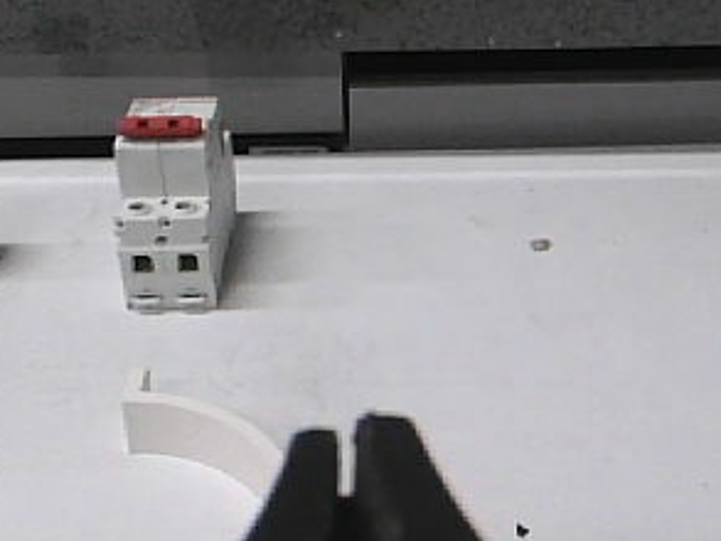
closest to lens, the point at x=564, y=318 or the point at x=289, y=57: The point at x=564, y=318.
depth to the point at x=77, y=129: 0.595 m.
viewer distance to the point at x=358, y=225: 0.530 m.
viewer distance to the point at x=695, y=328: 0.456 m.
